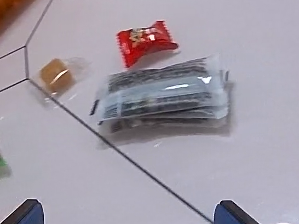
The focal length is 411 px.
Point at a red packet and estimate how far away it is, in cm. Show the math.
Position in the image: (146, 41)
Edge pixels: (119, 51), (169, 31)
Apparent size = sqrt((169 - 119)**2 + (51 - 31)**2) = 54 px
True size ~ 4.0 cm
Distance = focal length * true size / apparent size = 411 * 4.0 / 54 = 30.4 cm
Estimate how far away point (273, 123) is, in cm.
23.9
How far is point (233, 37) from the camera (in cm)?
29.0
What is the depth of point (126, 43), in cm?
30.2
